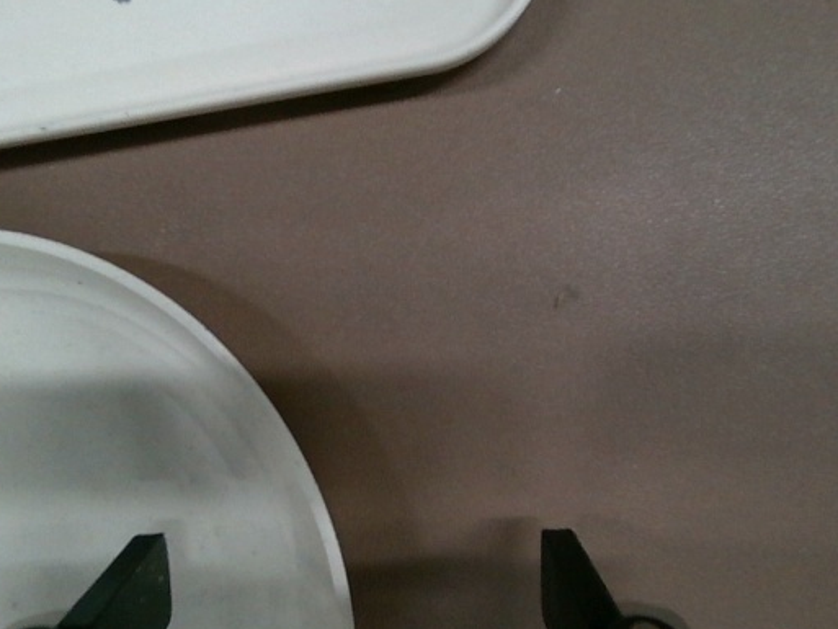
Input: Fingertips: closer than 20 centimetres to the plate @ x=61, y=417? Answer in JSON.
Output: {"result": true}
